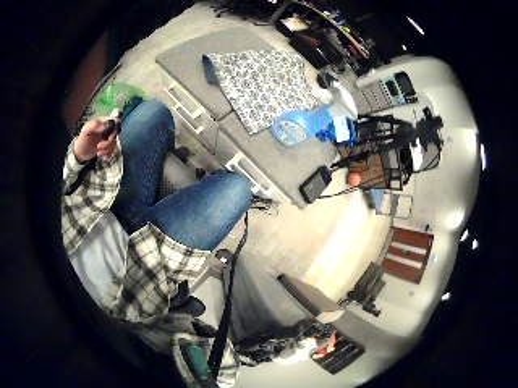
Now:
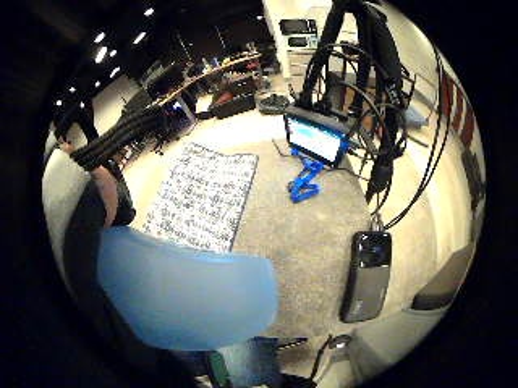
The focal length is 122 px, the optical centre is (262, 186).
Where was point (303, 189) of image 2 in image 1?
moved
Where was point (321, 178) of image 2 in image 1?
moved
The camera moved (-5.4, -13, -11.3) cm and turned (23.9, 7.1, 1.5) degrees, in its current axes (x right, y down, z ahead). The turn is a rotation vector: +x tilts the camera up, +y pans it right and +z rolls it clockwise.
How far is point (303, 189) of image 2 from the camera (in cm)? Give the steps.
In image 1: it moved, so can't triangulate
Estimated depth ≈ 19.2 cm
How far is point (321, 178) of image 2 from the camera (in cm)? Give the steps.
In image 1: it moved, so can't triangulate
Estimated depth ≈ 19.4 cm
